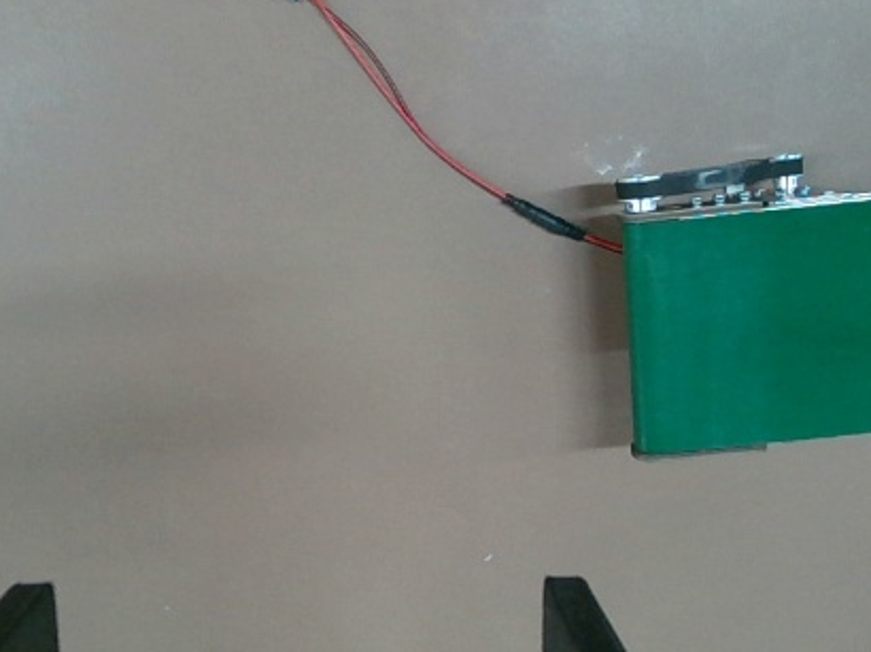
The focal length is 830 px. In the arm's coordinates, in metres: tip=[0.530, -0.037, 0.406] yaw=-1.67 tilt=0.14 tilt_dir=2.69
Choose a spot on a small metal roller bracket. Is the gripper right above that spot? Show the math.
Small metal roller bracket: pixel (759, 181)
Going straight down, the gripper lands at: (372, 246)
Error right in the picture ≈ 0.243 m
Error up in the picture ≈ 0.046 m
Picture right, in the arm's axes = (cos(yaw), sin(yaw)) = (cos(-1.67), sin(-1.67)) = (-0.099, -0.995)
Picture up, in the arm's axes = (-sin(yaw), cos(yaw)) = (0.995, -0.099)
Move = error right × picture right + error up × picture up = 0.243 × (-0.099, -0.995) + 0.046 × (0.995, -0.099) = (0.022, -0.246) m
Goal = tip + move = (0.530, -0.037) + (0.022, -0.246) = (0.552, -0.283) m
Distance to move = √(0.022² + (-0.246)²) = 0.247 m
Lined up (within 0.02 m)? 0.247 ≥ 0.02, so no
